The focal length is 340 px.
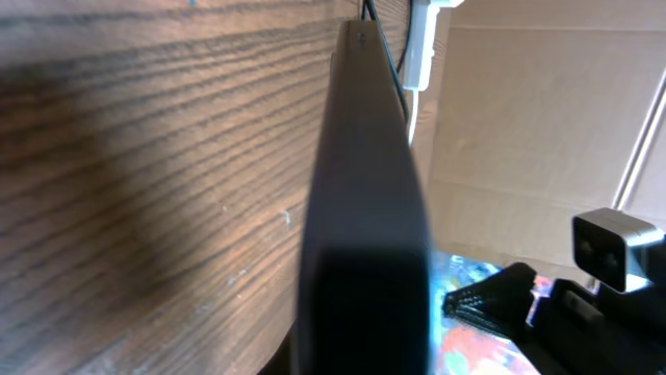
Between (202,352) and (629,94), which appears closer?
(202,352)

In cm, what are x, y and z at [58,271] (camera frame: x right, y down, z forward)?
(-8.2, 2.5, 9.9)

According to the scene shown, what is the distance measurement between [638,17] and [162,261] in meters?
0.91

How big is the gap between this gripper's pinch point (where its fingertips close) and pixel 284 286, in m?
0.15

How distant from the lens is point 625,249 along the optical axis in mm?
198

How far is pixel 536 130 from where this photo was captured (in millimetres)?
781

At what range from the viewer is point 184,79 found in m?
0.13

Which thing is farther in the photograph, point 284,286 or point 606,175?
point 606,175

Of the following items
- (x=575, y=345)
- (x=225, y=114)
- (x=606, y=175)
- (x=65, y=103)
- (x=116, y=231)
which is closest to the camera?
(x=65, y=103)

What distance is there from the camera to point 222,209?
16.3cm

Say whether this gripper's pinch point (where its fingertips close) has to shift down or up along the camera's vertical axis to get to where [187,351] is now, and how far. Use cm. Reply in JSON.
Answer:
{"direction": "down", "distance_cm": 4.3}

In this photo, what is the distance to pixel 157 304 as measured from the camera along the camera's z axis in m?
0.14

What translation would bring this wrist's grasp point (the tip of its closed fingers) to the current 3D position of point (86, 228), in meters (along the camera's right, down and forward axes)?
(-0.076, -0.021, 0.009)

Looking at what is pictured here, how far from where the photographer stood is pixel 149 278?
0.13 meters

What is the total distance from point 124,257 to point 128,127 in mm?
46

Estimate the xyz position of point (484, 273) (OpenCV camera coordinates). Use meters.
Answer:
(0.421, 0.237, 0.941)

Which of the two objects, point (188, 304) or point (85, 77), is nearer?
point (85, 77)

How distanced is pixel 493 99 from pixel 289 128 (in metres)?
0.74

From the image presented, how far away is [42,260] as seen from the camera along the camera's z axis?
3.73 inches

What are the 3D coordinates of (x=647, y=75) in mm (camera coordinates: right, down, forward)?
(626, -225, 668)

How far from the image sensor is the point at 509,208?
859mm

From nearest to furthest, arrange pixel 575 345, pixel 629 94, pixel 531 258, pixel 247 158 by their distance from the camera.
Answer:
pixel 247 158
pixel 575 345
pixel 629 94
pixel 531 258

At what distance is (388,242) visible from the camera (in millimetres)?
46

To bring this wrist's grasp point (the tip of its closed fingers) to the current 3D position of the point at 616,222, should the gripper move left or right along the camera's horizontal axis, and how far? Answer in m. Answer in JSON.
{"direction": "right", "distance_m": 0.183}

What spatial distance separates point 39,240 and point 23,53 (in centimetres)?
4.9

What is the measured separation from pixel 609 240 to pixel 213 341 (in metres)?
0.24

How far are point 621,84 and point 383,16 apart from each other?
2.145ft
